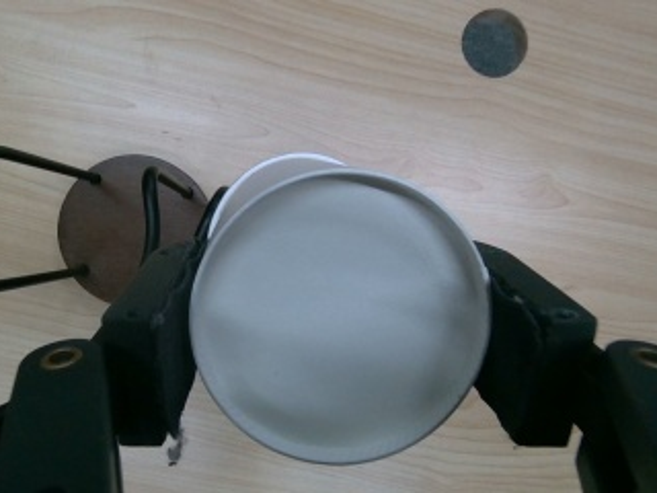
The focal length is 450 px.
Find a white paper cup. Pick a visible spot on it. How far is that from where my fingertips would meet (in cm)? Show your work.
Where the fingertips would meet: pixel (325, 272), depth ≈ 11.2 cm
White paper cup: pixel (341, 313), depth ≈ 8.0 cm
Forward = object depth - fingertip depth = 8.0 - 11.2 = -3.2 cm
Right of the fingertips ≈ 0.0 cm
Down from the fingertips ≈ 0.6 cm
Straight-line distance = √(forward² + right² + down²) = √((-3.2)² + 0.0² + 0.6²) = 3.3 cm
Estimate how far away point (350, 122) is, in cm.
32.5
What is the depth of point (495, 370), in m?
0.081
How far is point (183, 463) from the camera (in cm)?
33.2
